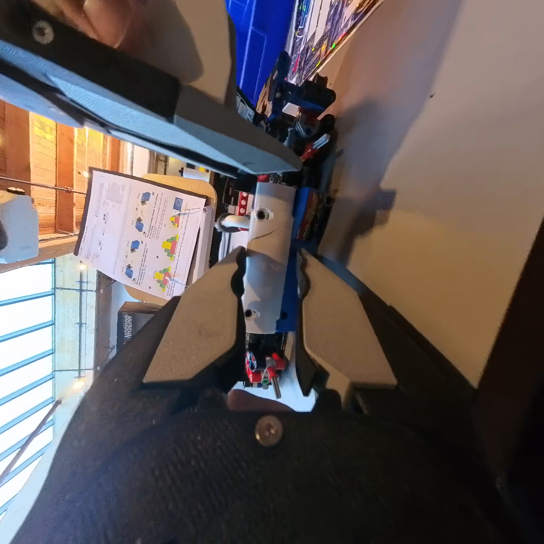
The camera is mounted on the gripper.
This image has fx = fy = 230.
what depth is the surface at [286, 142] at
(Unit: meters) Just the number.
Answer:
0.159
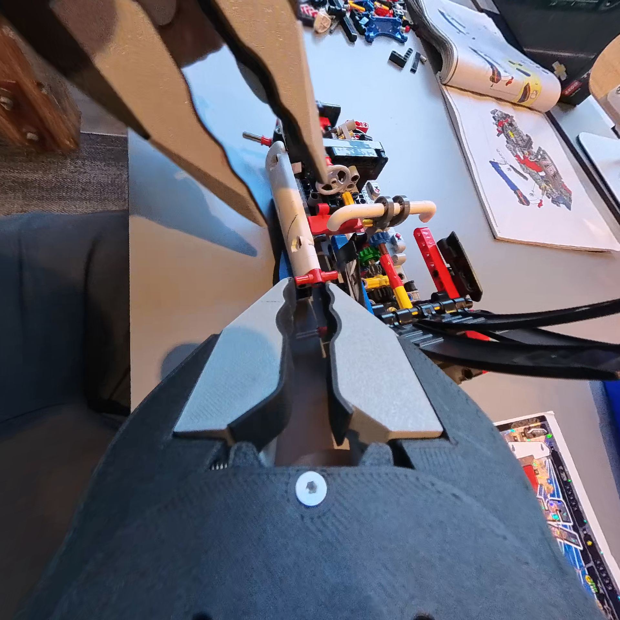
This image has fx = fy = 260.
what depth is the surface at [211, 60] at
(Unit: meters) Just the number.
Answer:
0.254
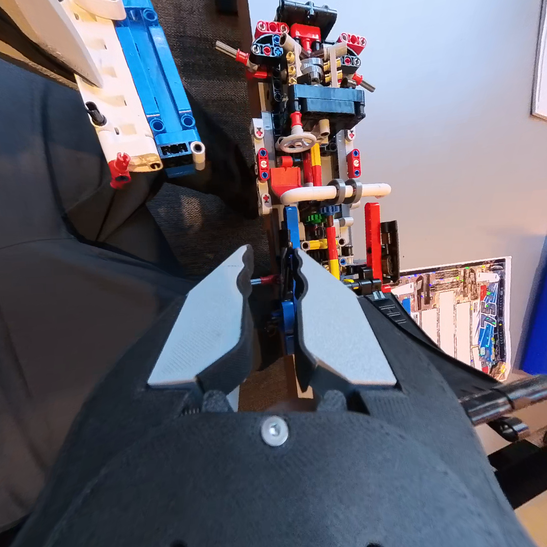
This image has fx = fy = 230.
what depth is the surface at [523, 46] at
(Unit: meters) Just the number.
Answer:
0.261
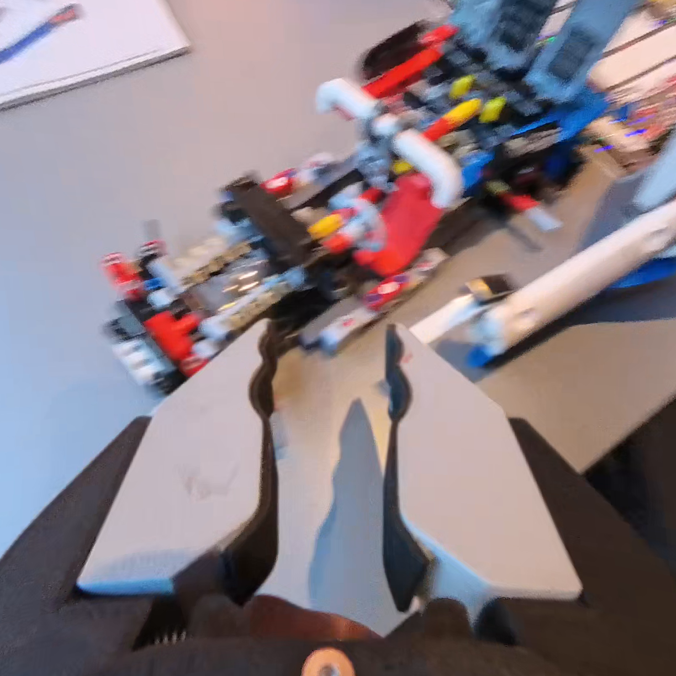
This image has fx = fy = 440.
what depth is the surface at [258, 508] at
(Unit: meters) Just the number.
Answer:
0.072
